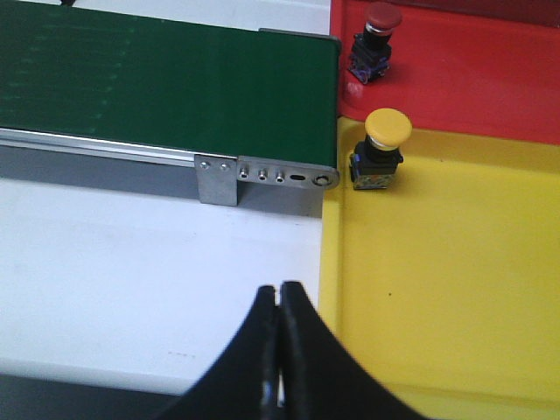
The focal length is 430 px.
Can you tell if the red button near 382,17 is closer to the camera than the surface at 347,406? nope
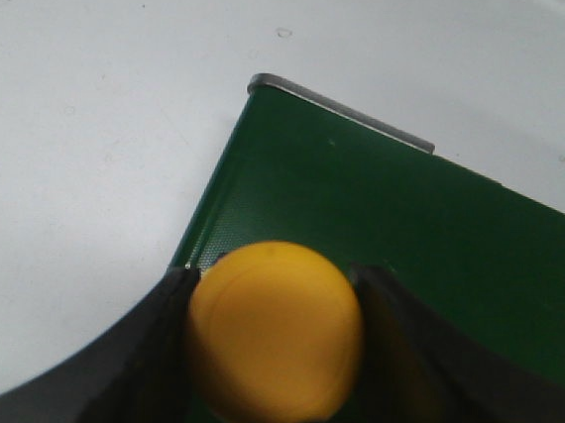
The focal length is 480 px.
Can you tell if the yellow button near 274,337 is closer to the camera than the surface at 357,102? yep
